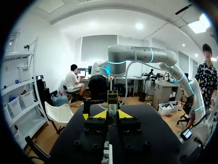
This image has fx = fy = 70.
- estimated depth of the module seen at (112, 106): 10cm
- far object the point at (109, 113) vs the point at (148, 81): The point at (148, 81)
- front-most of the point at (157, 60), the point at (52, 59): The point at (157, 60)
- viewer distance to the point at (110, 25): 183cm
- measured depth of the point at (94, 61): 286cm
